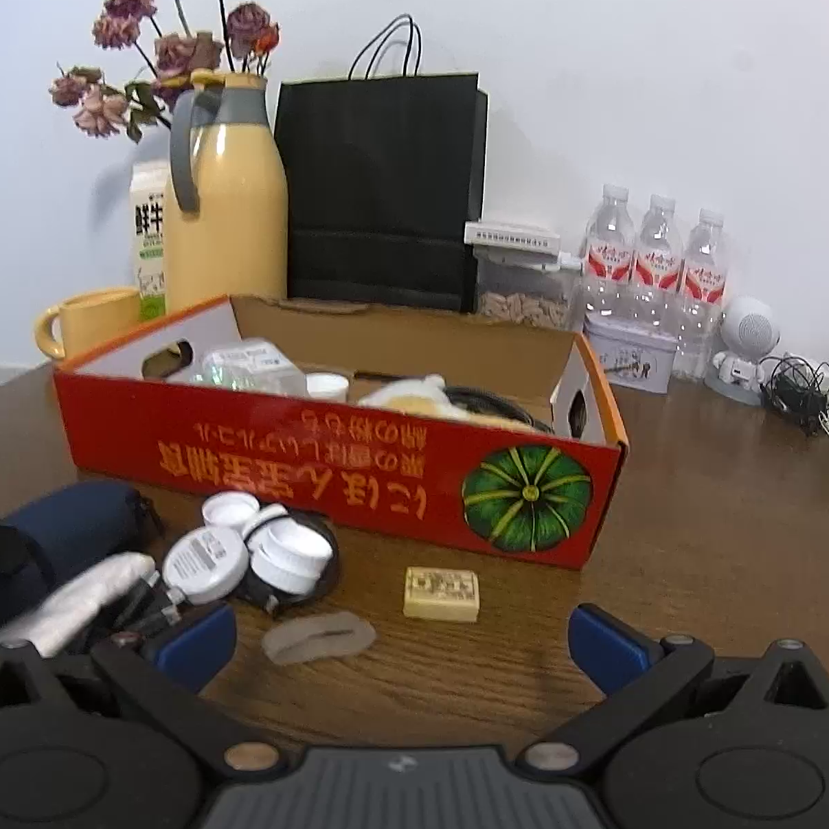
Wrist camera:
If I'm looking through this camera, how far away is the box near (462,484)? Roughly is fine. 23 cm.
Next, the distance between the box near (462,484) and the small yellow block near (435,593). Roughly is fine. 5 cm.
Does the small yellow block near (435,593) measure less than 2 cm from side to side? Nope.
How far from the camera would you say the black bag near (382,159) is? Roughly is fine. 49 cm.
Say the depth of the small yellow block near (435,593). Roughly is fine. 21 cm.
